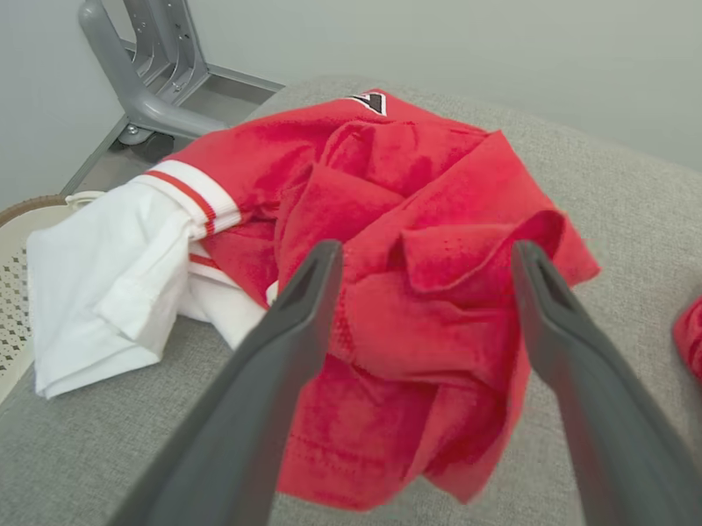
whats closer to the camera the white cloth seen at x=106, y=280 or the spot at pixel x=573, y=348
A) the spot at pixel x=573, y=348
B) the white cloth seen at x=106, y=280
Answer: A
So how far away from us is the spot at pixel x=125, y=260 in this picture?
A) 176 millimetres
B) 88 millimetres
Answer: A
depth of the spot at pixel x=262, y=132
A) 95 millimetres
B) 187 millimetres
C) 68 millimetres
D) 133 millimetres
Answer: B
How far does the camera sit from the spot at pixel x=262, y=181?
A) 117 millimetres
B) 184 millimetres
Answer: B
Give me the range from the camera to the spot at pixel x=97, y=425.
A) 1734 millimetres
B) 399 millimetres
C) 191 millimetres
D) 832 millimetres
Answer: C
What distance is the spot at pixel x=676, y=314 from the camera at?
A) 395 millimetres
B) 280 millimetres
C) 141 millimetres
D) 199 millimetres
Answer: D
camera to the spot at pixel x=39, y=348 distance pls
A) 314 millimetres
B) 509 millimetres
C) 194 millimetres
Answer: C
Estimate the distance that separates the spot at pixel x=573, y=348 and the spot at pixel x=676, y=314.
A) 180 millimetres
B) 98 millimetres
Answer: A
